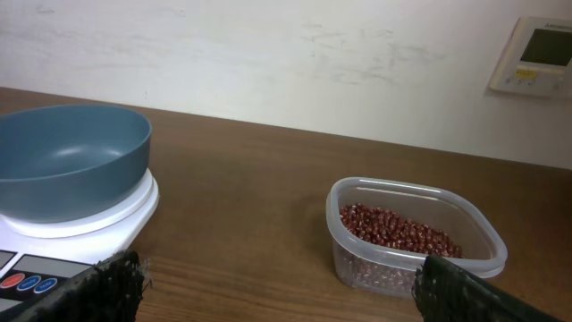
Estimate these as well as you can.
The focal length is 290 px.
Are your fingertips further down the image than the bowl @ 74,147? yes
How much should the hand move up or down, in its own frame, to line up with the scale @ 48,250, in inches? 4.5 inches down
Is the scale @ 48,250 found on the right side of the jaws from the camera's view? no
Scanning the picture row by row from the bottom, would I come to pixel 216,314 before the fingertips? yes
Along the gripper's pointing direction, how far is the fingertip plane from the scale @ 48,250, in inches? 5.2 inches
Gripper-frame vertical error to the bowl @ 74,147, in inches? 2.4 inches down
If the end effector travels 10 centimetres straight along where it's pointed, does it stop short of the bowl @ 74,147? yes
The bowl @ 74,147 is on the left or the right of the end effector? left
